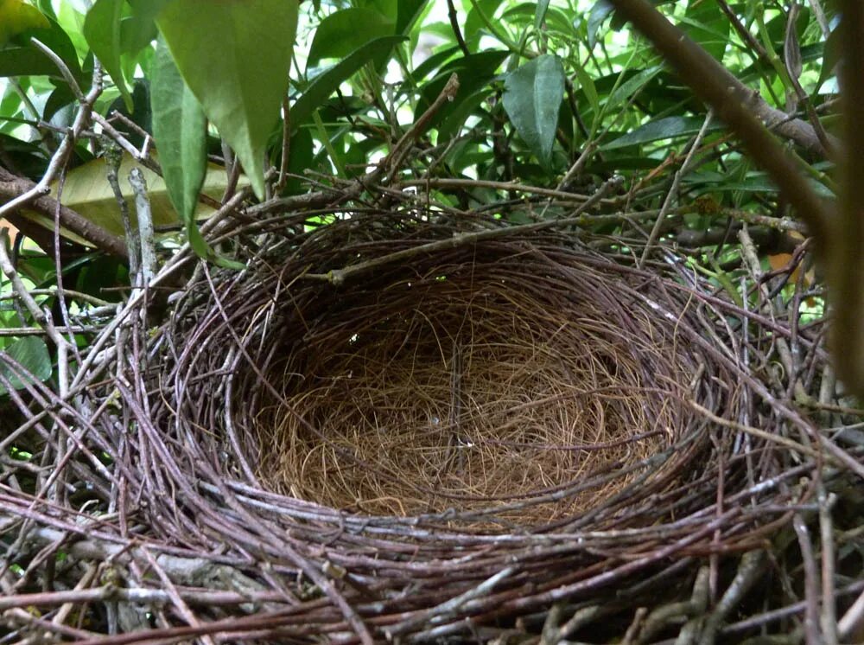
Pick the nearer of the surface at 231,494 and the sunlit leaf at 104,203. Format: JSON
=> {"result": "surface at 231,494"}
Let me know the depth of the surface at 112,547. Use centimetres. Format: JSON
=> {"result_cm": 20.9}
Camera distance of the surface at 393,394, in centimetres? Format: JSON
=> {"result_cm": 30.8}
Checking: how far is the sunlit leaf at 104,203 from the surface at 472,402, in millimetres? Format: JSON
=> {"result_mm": 119}
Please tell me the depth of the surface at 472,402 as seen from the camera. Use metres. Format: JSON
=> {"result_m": 0.306}
